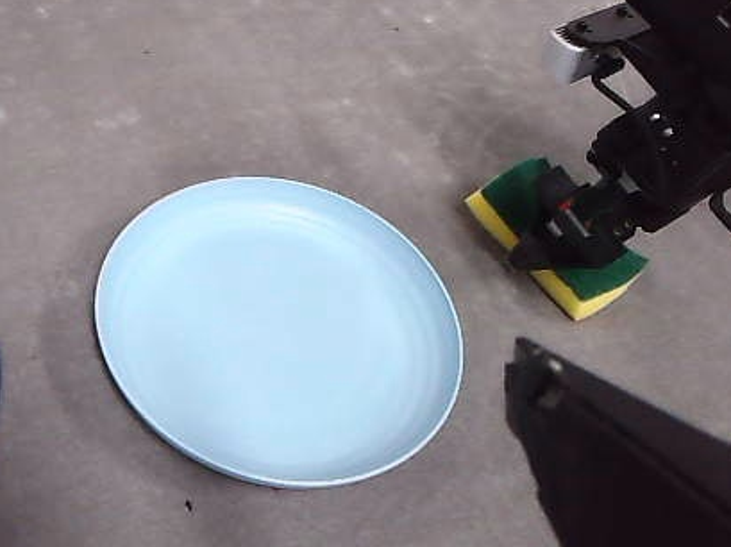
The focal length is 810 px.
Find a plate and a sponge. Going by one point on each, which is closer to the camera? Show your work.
Plate: pixel (279, 329), depth ≈ 45.3 cm
Sponge: pixel (504, 204), depth ≈ 52.1 cm
Compare the depths: 45.3 < 52.1
Closer: plate
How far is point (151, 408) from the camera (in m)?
0.403
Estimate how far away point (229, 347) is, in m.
0.439
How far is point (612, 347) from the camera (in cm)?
49.5
